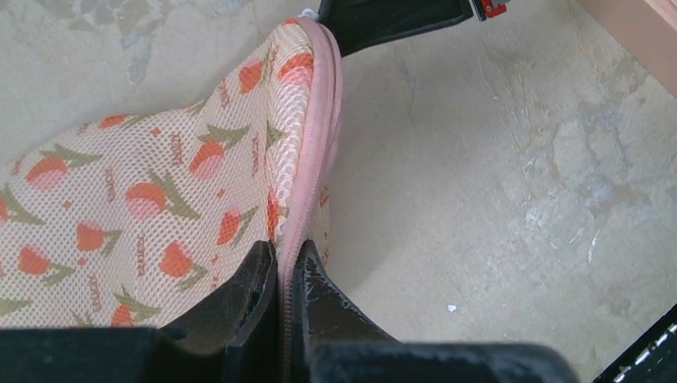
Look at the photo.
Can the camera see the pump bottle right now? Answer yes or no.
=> No.
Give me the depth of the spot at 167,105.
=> 30.2 cm.
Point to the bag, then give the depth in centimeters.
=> 138,204, 25.7 cm
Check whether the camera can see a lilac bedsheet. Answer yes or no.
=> No.
